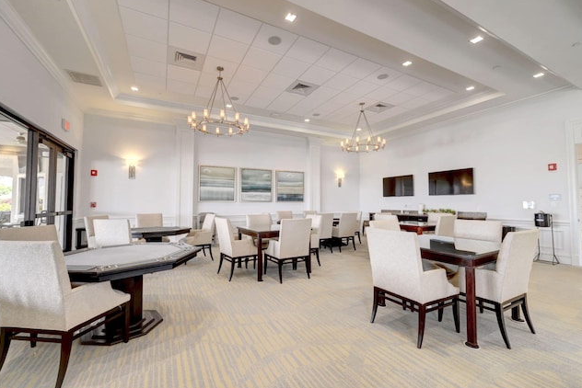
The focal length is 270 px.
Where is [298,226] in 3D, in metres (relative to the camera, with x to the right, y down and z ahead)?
(0.12, 0.51, 4.22)

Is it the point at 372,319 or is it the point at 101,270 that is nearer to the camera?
the point at 101,270

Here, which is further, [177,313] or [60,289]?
[177,313]

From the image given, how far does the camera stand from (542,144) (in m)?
5.71

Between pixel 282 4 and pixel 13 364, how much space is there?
4.24 meters

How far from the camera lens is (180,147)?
281 inches

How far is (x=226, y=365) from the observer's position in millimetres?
2045

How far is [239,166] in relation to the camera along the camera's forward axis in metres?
8.15

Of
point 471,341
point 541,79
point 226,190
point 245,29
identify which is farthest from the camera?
point 226,190

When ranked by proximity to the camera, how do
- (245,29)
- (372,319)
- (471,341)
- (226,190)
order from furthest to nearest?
(226,190) > (245,29) > (372,319) > (471,341)

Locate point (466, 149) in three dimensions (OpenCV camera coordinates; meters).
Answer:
(4.57, -1.16, 7.07)

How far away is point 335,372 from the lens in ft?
6.42

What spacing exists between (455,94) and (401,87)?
140cm

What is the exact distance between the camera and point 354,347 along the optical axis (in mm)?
2295

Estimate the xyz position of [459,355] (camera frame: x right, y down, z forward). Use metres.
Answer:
(1.35, 1.29, 2.17)

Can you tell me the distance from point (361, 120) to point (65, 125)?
700 centimetres

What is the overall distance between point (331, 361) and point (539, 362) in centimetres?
157

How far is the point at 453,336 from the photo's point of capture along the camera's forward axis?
2.47 metres

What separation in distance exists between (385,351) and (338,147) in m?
8.44

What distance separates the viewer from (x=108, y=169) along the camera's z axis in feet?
21.8

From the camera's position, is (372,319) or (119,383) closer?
(119,383)

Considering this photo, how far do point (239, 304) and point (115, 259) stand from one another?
58.0 inches

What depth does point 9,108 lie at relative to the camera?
315 cm
